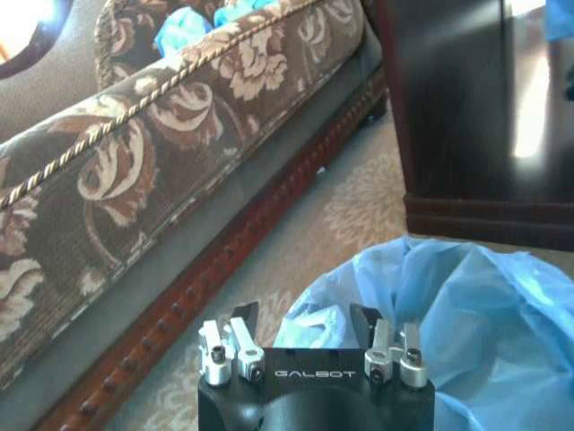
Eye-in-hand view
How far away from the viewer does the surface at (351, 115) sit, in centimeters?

108.7 centimeters

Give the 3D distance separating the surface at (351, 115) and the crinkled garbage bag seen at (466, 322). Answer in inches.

36.9 inches

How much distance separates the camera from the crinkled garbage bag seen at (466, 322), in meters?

0.219 meters

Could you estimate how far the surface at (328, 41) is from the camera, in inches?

34.3 inches

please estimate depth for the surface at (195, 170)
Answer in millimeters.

579 millimeters

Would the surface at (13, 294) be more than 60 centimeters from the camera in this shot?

No

